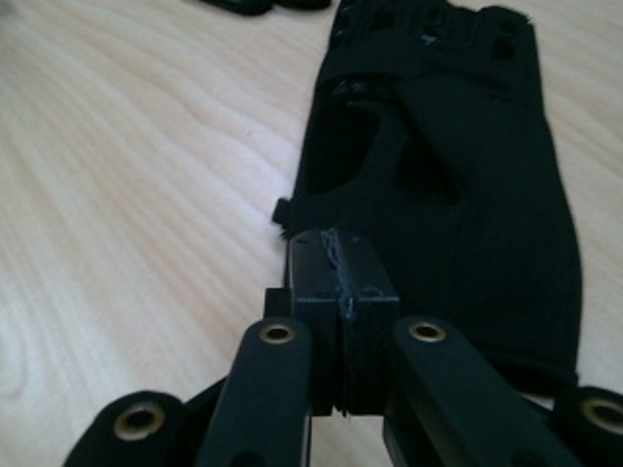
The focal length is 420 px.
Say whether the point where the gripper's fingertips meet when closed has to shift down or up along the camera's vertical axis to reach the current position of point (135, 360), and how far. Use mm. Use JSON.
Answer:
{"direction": "down", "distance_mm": 34}

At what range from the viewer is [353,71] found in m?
0.185

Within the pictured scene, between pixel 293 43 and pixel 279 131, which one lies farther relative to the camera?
pixel 293 43

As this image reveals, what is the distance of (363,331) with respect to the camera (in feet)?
0.240

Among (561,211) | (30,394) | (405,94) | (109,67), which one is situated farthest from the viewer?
(109,67)

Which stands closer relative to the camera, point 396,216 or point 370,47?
point 396,216

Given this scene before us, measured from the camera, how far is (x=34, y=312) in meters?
0.139

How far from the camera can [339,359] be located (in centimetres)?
7.6

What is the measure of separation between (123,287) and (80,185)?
52 mm

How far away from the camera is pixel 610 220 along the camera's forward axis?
16.1 centimetres

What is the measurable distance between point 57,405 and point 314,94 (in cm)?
15.2

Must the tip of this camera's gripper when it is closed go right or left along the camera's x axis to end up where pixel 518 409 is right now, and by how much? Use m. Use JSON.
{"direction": "right", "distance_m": 0.023}

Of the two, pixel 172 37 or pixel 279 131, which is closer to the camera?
pixel 279 131

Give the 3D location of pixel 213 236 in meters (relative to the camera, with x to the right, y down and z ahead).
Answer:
(-0.036, 0.001, 0.155)

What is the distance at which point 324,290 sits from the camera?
0.254ft

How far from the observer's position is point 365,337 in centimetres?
7.3

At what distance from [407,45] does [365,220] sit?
98mm

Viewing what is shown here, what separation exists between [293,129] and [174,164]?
0.052 m

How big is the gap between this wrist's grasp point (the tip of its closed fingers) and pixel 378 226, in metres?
0.036

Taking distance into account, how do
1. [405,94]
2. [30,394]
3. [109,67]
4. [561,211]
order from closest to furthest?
[30,394] < [561,211] < [405,94] < [109,67]

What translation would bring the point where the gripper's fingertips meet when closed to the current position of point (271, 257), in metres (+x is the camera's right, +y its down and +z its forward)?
(-0.018, 0.002, 0.038)

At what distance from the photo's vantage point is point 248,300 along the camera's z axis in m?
0.142

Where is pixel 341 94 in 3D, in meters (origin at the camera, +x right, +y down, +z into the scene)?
(0.013, -0.060, 0.182)

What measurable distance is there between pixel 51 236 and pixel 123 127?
5.8cm

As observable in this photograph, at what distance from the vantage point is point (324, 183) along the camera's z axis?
16.1 centimetres

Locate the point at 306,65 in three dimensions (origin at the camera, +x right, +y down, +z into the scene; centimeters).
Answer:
(-0.3, -8.2, 20.6)

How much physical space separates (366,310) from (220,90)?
0.512 feet
